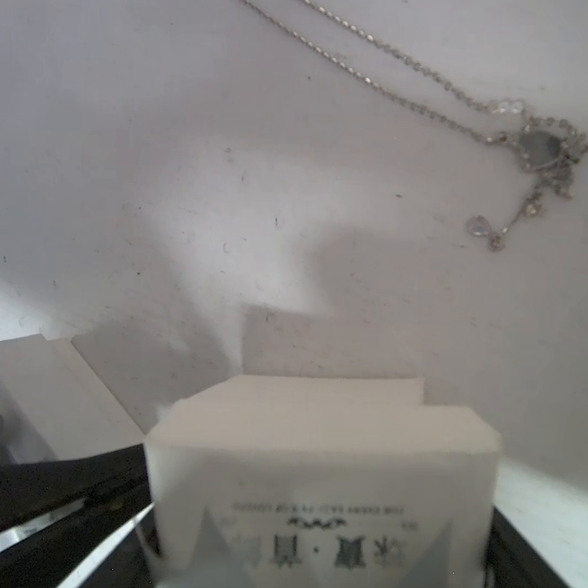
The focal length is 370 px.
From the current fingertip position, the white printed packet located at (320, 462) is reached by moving zero centimetres left, three centimetres up and one centimetre back.
